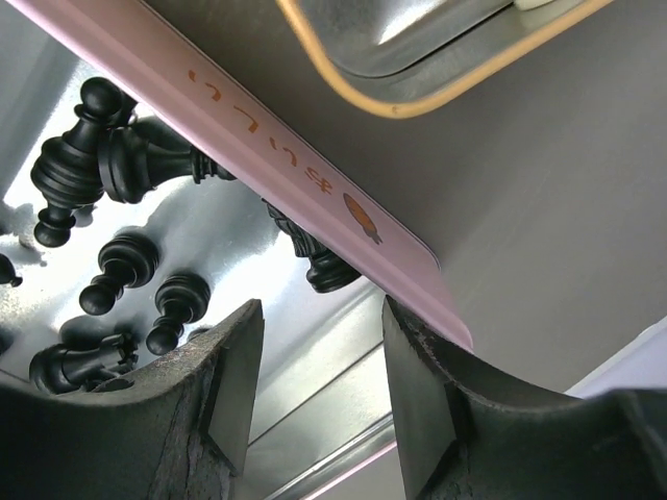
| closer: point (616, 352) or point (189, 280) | point (189, 280) |
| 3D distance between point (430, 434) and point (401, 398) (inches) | 1.2 |
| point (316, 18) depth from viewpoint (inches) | 4.9 |
